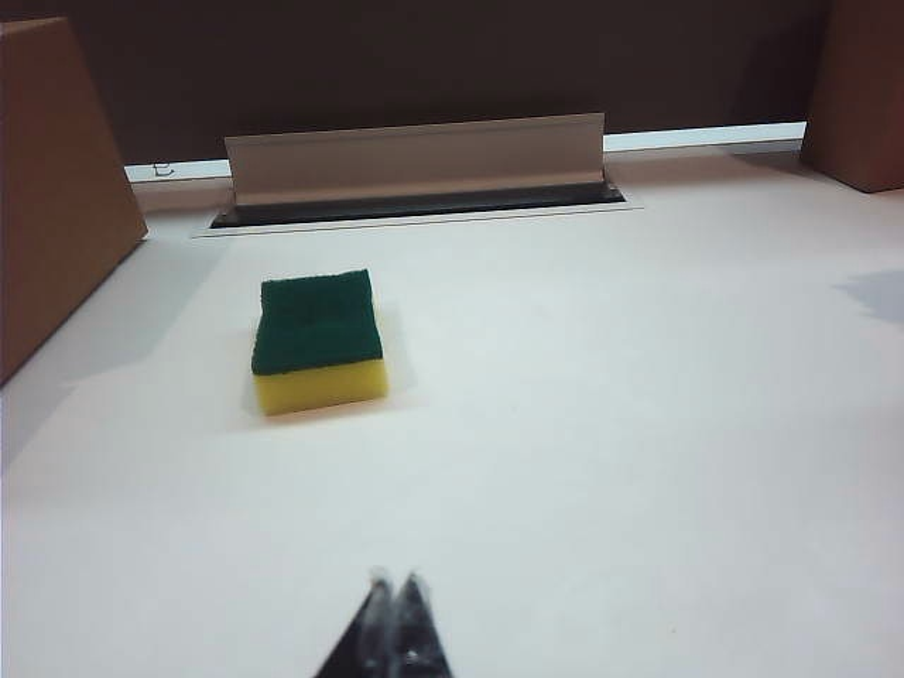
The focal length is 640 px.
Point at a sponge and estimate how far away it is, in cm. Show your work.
Position in the image: (318, 349)
Endpoints: (253, 350), (377, 331)
Size in the image = sqrt((377 - 253)**2 + (350 - 331)**2) = 125 px
True size ~ 6.8 cm
Depth = focal length * true size / size in the image = 640 * 6.8 / 125 = 34.8 cm
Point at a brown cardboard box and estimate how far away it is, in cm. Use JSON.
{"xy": [71, 218], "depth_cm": 45.8}
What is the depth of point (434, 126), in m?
0.63
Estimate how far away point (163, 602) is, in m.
0.26
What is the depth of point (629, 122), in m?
0.68
